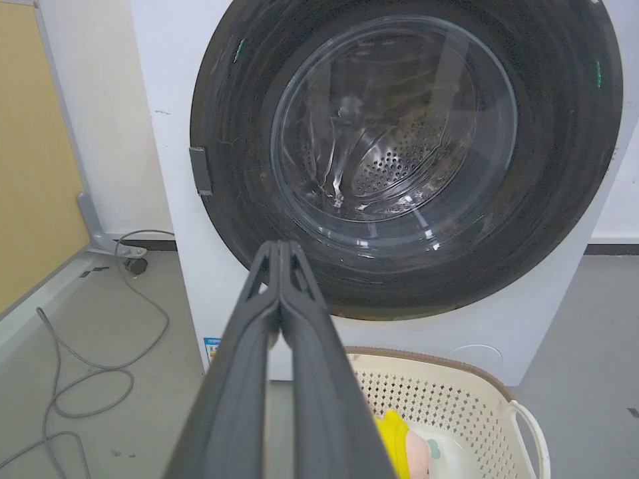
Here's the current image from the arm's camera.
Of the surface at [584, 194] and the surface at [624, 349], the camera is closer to the surface at [584, 194].
